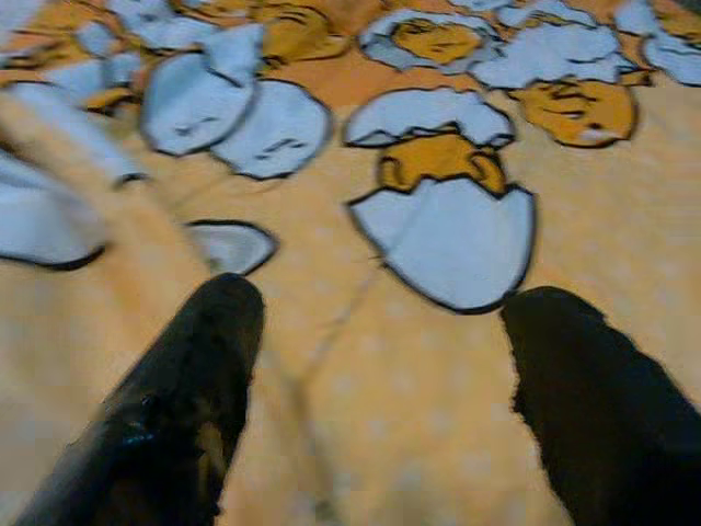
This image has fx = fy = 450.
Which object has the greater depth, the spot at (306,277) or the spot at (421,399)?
As for the spot at (306,277) and the spot at (421,399), the farther away is the spot at (306,277).
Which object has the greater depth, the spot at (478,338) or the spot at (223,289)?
As for the spot at (478,338) and the spot at (223,289), the farther away is the spot at (478,338).
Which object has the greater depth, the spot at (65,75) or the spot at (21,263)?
As for the spot at (65,75) and the spot at (21,263), the farther away is the spot at (65,75).
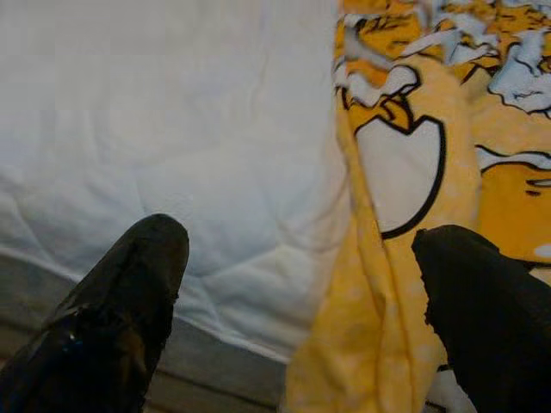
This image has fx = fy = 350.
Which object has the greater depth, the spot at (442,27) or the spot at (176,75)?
As for the spot at (442,27) and the spot at (176,75), the farther away is the spot at (442,27).
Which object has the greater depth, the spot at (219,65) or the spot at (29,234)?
As for the spot at (219,65) and the spot at (29,234), the farther away is the spot at (219,65).
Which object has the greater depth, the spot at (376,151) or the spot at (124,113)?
As for the spot at (376,151) and the spot at (124,113), the farther away is the spot at (124,113).
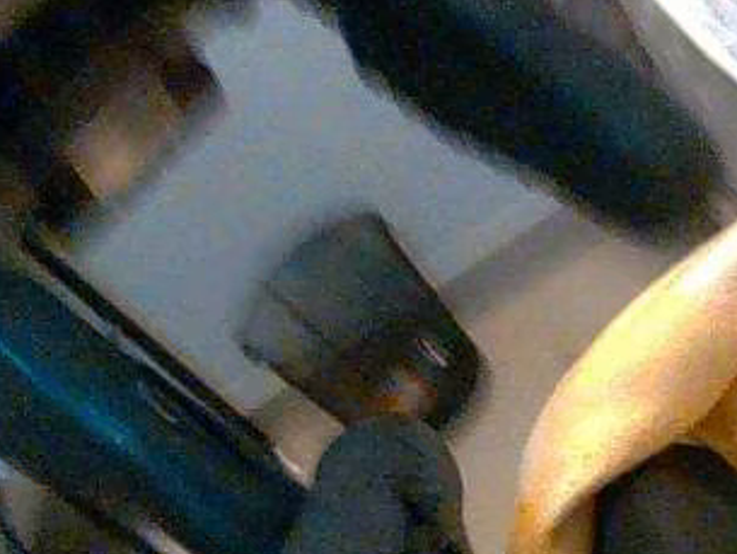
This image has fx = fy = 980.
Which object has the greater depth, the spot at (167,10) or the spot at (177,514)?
As for the spot at (167,10) and the spot at (177,514), the farther away is the spot at (167,10).
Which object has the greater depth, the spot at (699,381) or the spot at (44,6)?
As for the spot at (699,381) and the spot at (44,6), the farther away is the spot at (44,6).
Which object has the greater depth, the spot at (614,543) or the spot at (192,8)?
As for the spot at (614,543) and the spot at (192,8), the farther away is the spot at (192,8).
